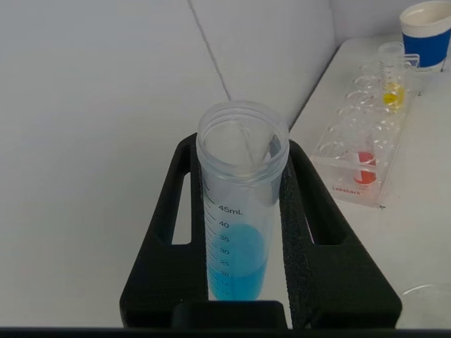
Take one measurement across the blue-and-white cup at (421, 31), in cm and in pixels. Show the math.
Physical size ≈ 8.0 cm
Edge pixels: (401, 25), (449, 39)
Size in the image = √((449 − 401)² + (39 − 25)²) = 50 px
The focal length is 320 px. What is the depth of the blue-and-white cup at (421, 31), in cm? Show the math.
Distance = focal length × physical size ÷ size in the image = 320 × 8.0 ÷ 50 = 51.2 cm
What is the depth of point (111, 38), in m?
0.30
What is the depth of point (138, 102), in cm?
33.8
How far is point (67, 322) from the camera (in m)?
0.30
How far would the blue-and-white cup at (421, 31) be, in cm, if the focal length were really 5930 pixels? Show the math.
Distance = focal length × physical size ÷ size in the image = 5930 × 8.0 ÷ 50 = 948.8 cm
